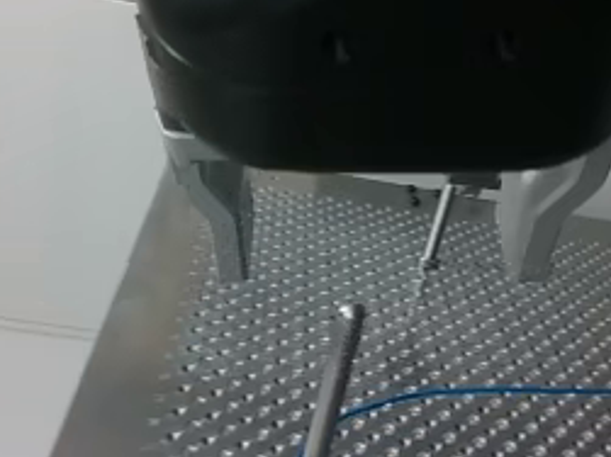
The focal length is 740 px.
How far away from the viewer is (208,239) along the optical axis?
0.62 metres

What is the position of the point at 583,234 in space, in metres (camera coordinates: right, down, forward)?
(0.293, 0.006, 0.774)

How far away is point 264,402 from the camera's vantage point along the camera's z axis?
469mm

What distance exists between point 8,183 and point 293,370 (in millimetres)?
968

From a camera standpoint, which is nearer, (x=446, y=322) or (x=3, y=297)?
(x=446, y=322)

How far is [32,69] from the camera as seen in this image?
120.0cm

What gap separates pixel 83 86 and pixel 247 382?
0.86 meters

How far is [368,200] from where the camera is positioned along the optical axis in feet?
2.46

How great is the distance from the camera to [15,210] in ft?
4.37

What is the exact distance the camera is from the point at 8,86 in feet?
3.99

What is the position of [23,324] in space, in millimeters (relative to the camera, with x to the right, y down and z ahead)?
(-547, 187, 1455)

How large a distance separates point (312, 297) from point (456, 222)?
22.7cm

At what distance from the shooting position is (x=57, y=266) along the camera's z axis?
54.77 inches

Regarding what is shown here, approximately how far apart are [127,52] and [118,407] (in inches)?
33.54

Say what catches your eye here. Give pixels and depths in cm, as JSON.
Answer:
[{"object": "post", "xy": [332, 387], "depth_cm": 31.8}]

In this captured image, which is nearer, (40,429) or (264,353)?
(264,353)

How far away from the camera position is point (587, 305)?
648mm

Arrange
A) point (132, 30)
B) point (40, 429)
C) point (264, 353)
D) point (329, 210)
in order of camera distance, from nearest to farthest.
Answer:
point (264, 353) → point (329, 210) → point (132, 30) → point (40, 429)
